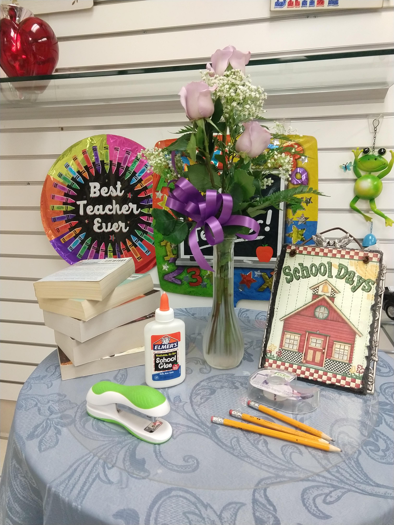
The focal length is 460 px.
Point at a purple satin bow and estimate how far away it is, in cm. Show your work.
Pixel: (207, 217)
Endpoints: (174, 188), (252, 240)
Span in the image = √((252 - 174)² + (240 - 188)²) = 94 px
Real span ≈ 14.8 cm
Depth = focal length · real span / span in the image = 460 · 14.8 / 94 = 72.4 cm
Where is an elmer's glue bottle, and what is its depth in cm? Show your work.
Pixel: (164, 348)
Endpoints: (163, 387), (165, 293)
Span in the image = √((165 - 163)² + (387 - 293)²) = 94 px
Real span ≈ 15.1 cm
Depth = focal length · real span / span in the image = 460 · 15.1 / 94 = 73.9 cm
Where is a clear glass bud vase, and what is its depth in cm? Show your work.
Pixel: (223, 313)
Endpoints: (223, 367), (225, 237)
Span in the image = √((225 - 223)² + (367 - 237)²) = 130 px
Real span ≈ 22.6 cm
Depth = focal length · real span / span in the image = 460 · 22.6 / 130 = 80.0 cm
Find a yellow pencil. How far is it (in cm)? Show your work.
Pixel: (274, 433)
Endpoints: (210, 418), (341, 450)
Span in the image = √((341 - 210)² + (450 - 418)²) = 135 px
Real span ≈ 18.5 cm
Depth = focal length · real span / span in the image = 460 · 18.5 / 135 = 63.0 cm
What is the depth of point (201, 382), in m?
0.762
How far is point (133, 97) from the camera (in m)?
1.163
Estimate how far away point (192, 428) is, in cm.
65.1
